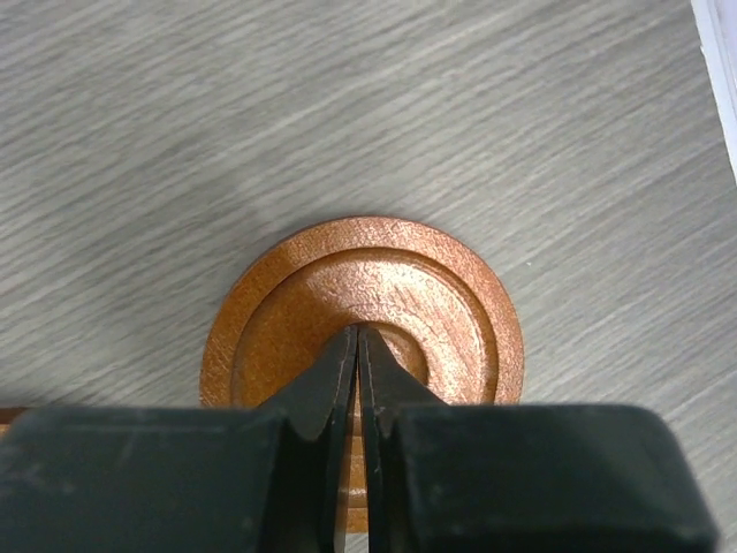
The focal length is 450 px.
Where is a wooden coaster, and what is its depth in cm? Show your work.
Pixel: (395, 275)
Edges: (219, 312), (513, 308)
Size in the image = √((513 − 219)² + (312 − 308)²) = 294 px
Real size ≈ 9.8 cm
Depth = focal length × real size / size in the image = 450 × 9.8 / 294 = 15.0 cm
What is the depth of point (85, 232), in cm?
13.3
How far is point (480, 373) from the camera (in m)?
0.16
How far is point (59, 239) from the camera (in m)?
0.13
